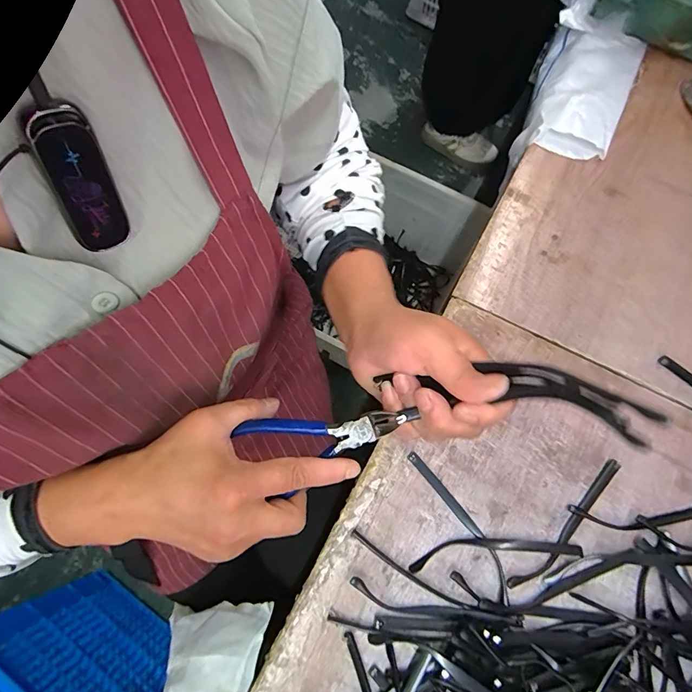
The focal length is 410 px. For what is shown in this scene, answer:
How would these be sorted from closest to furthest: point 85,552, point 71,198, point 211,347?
1. point 71,198
2. point 211,347
3. point 85,552

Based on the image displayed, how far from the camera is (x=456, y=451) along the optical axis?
0.363 m

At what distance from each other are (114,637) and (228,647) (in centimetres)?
70.2

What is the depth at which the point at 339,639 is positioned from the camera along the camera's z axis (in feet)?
1.078

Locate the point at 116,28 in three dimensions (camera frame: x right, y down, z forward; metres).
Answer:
(-0.096, -0.134, 0.174)

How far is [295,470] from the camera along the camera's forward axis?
25.1 centimetres

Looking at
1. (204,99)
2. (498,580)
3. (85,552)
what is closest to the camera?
(204,99)

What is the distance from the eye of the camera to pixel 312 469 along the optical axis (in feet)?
0.838

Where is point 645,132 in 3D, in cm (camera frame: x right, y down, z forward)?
(32.8, -23.4, 45.3)

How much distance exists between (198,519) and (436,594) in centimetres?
21.1

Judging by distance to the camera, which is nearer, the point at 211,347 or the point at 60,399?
the point at 60,399

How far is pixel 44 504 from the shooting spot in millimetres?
245

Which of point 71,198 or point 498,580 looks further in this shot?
point 498,580

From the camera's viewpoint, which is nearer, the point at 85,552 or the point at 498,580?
the point at 498,580

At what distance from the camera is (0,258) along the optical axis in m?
0.181

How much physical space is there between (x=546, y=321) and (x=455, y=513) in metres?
0.196

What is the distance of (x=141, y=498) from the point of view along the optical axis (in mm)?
239

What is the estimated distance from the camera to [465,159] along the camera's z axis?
1271 mm

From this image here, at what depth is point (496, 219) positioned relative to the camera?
0.423 metres

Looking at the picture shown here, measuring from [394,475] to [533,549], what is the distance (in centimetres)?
12.5

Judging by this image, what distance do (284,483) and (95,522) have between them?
0.112 metres

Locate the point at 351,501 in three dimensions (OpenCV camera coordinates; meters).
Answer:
(0.005, 0.133, 0.355)

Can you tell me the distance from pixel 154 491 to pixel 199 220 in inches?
6.15
